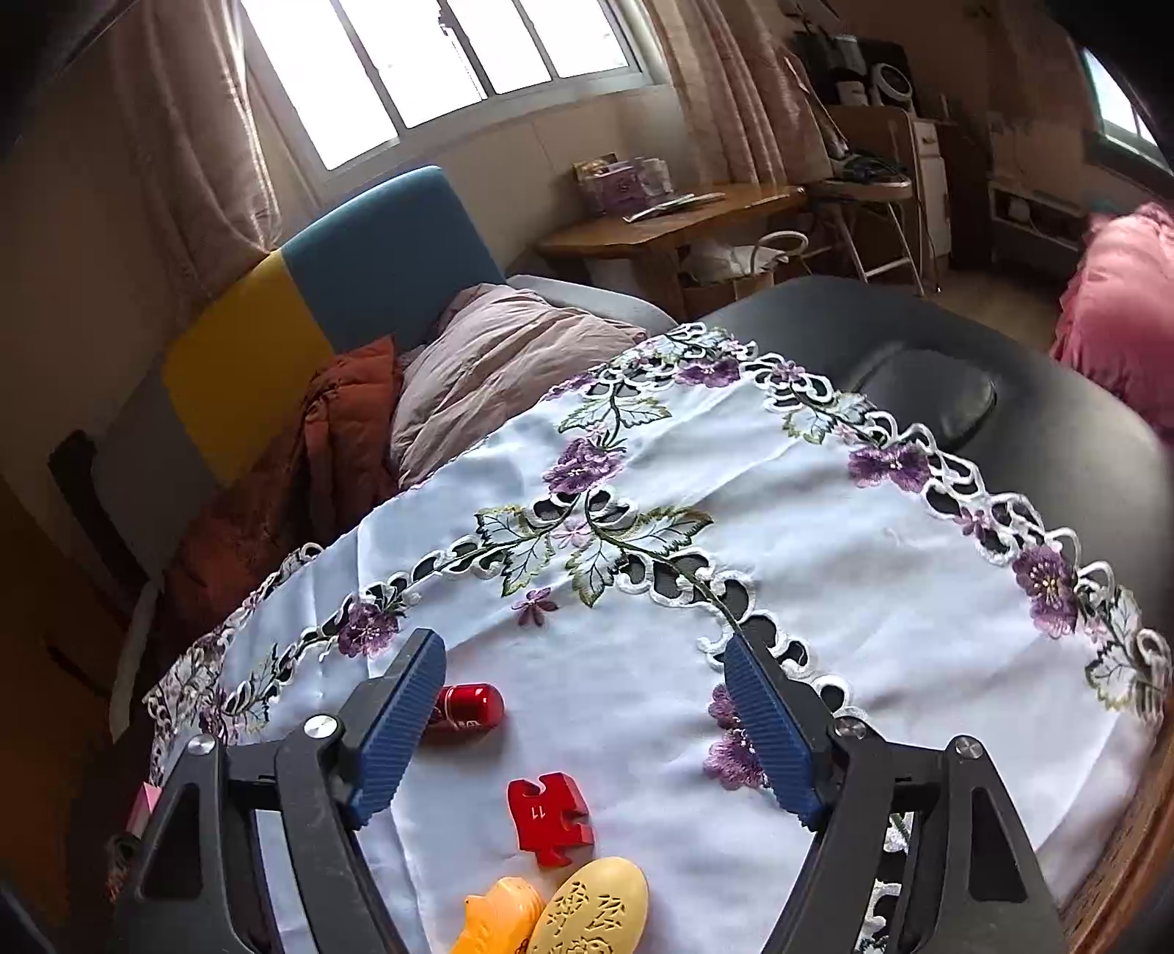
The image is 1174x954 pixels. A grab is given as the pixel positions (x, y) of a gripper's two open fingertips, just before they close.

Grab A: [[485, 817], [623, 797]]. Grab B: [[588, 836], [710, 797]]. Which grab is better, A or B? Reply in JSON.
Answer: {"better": "A", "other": "finger_hits_object"}

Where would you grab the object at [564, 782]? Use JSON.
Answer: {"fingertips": [[503, 834], [607, 801]]}

